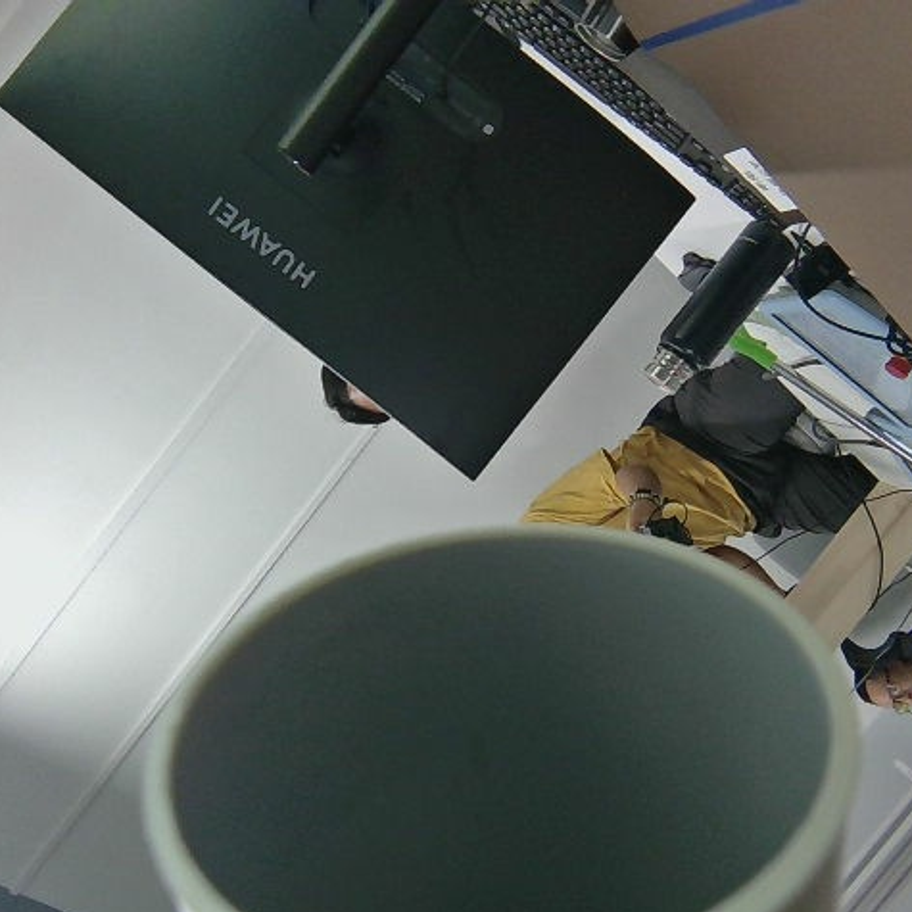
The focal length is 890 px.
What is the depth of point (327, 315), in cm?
76.4
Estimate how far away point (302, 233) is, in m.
0.762
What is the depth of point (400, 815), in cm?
14.5
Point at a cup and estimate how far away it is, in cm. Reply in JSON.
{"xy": [534, 720], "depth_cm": 14.4}
